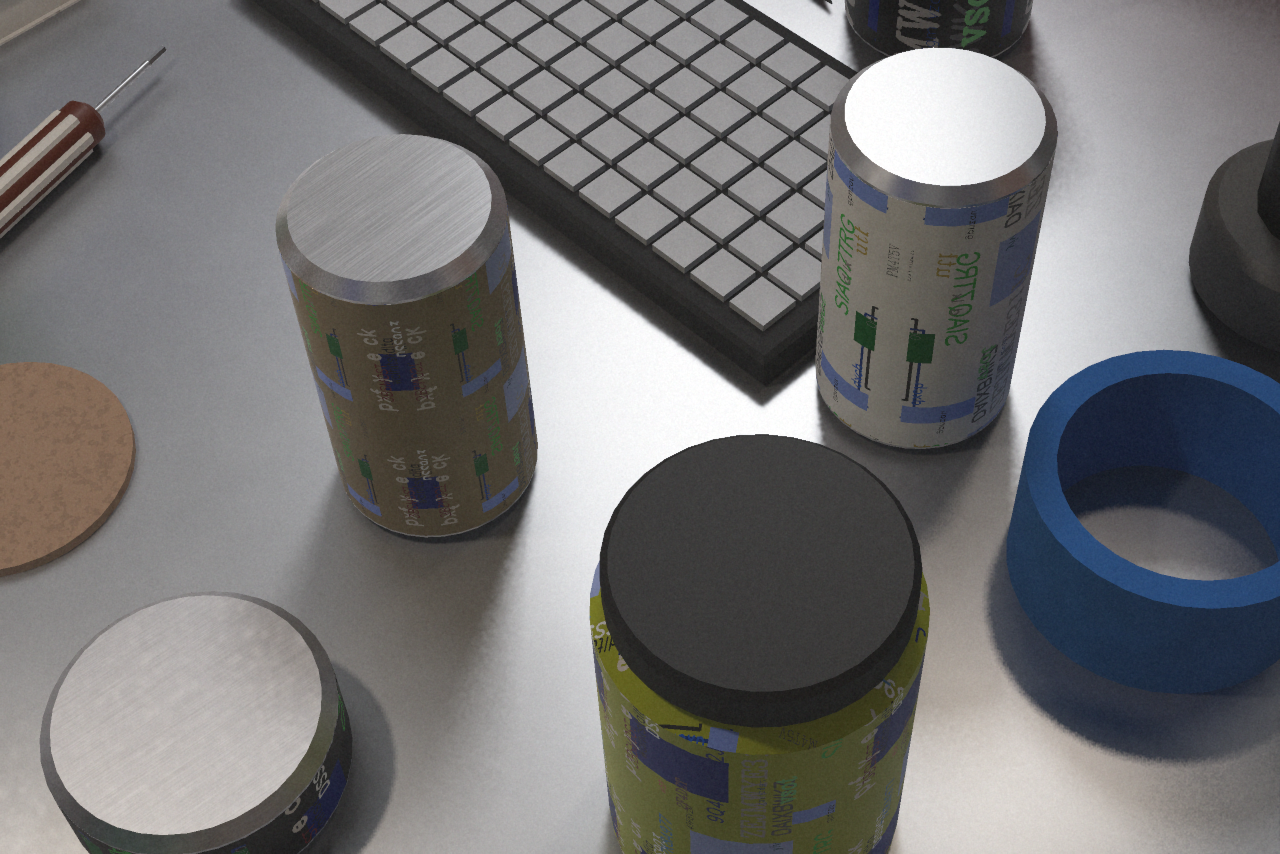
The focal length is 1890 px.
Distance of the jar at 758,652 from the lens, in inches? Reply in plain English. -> 17.1 in, roughly.
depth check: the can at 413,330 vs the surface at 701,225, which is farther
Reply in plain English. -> It's the surface at 701,225.
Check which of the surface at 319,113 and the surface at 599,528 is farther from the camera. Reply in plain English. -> The surface at 319,113 is further away.
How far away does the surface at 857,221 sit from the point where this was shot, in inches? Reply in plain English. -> About 21.9 in from the camera.
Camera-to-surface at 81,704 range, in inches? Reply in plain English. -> That's 21.3 in.
